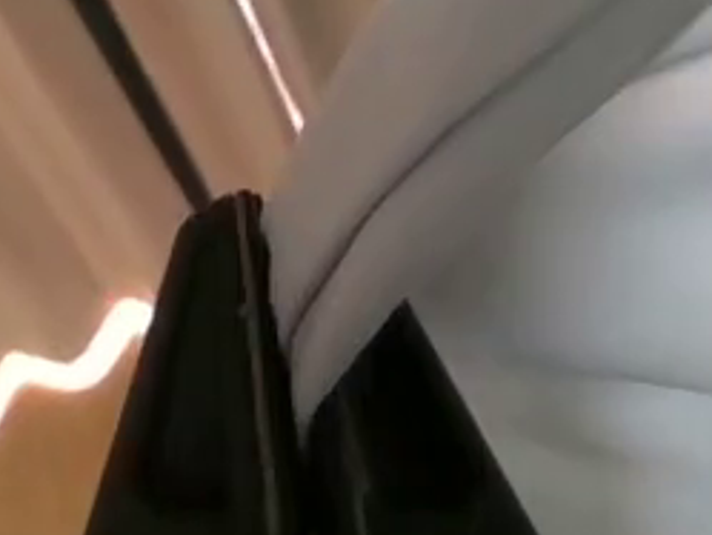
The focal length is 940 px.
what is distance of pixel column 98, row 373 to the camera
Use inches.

Roughly 47.5 in.

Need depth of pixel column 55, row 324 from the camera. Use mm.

Roughly 1106 mm.

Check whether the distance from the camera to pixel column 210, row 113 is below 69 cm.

Nope.

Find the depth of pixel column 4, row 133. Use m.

Roughly 0.866 m.

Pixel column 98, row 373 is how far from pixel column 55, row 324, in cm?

Roughly 12.6 cm.

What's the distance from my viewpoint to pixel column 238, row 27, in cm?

Roughly 86.0 cm.

